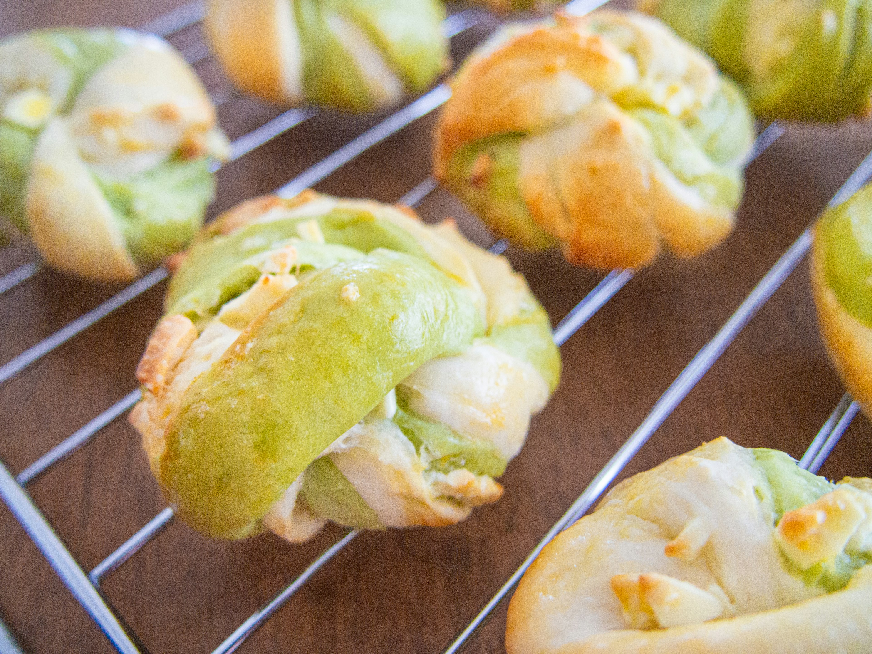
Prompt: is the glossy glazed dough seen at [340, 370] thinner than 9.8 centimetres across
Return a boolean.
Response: True

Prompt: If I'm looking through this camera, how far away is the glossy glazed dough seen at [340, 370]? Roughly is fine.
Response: 17 centimetres.

